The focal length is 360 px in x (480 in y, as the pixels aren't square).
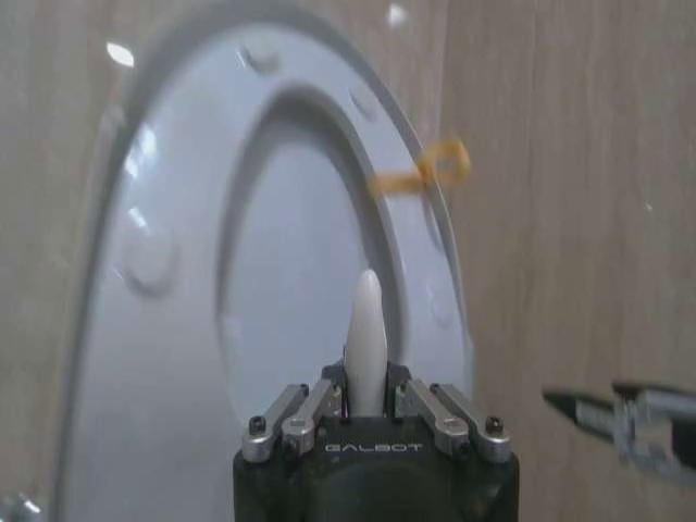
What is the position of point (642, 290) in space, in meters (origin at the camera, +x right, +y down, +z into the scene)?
(0.430, 0.029, 0.506)

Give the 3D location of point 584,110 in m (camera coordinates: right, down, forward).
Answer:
(0.411, -0.200, 0.603)

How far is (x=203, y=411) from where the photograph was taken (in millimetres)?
246

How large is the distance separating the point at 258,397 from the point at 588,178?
1.916 ft

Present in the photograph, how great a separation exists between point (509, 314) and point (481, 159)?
26.8 cm

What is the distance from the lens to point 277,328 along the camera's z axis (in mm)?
366

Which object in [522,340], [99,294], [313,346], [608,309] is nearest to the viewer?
[99,294]

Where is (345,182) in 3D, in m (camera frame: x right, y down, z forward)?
(-0.003, -0.076, 0.432)

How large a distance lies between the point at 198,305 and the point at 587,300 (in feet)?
1.920

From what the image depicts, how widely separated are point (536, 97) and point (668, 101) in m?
0.213

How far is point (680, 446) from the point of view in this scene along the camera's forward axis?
221 mm

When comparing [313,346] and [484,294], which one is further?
[484,294]

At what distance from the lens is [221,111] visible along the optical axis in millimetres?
326

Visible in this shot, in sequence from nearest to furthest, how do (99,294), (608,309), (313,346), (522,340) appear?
(99,294), (313,346), (608,309), (522,340)

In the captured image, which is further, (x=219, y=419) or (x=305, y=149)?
(x=305, y=149)

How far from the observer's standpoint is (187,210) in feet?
0.922

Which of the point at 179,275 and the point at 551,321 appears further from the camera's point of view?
the point at 551,321

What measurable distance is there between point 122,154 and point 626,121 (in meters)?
0.678

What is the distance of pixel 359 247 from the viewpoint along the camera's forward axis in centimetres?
42.8

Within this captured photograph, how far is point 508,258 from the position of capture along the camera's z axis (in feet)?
2.281

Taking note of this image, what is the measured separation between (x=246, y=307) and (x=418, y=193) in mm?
224

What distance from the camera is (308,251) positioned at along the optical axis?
396 mm

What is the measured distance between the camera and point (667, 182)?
494 mm
